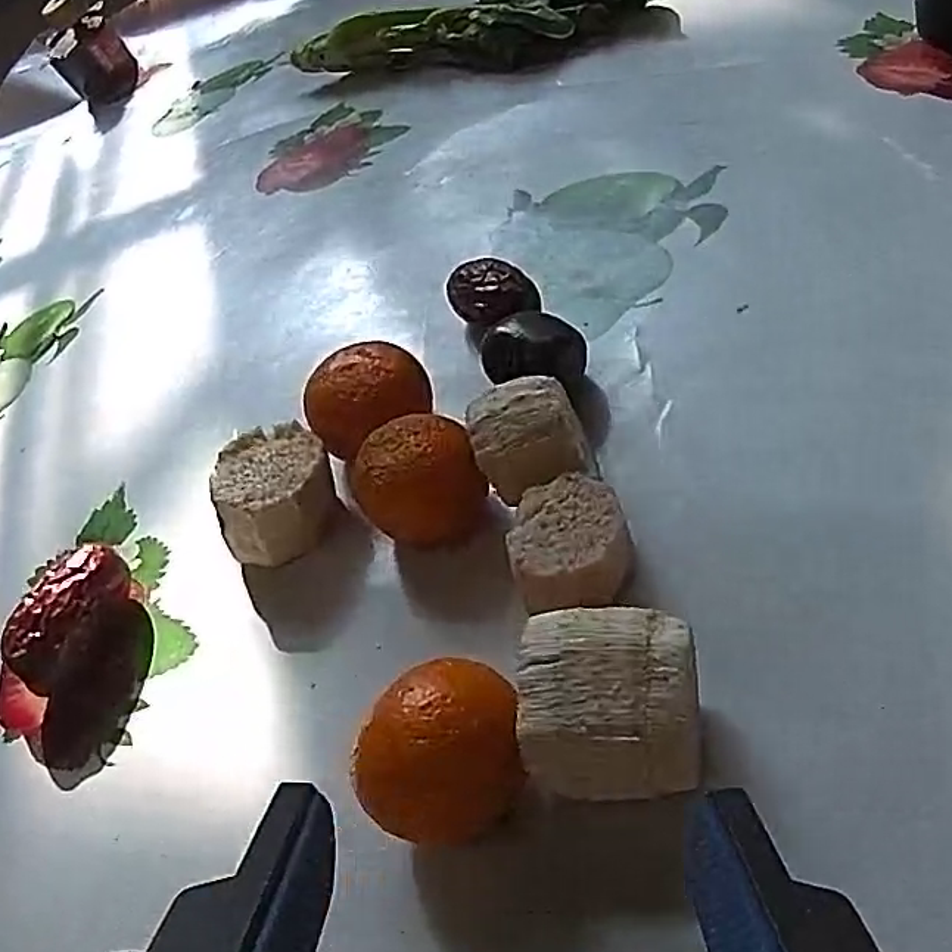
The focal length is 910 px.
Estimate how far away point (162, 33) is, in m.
0.615
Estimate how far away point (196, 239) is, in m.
0.359
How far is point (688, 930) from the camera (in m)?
0.147
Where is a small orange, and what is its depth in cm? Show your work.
Position in the image: (375, 380)
Endpoints: (310, 425), (416, 359)
Size in pixels = sqrt((416 - 310)^2 + (425 - 359)^2) = 125 px
True size ≈ 3.2 cm
Distance from the camera = focal length * true size / size in pixels = 910 * 3.2 / 125 = 23.3 cm
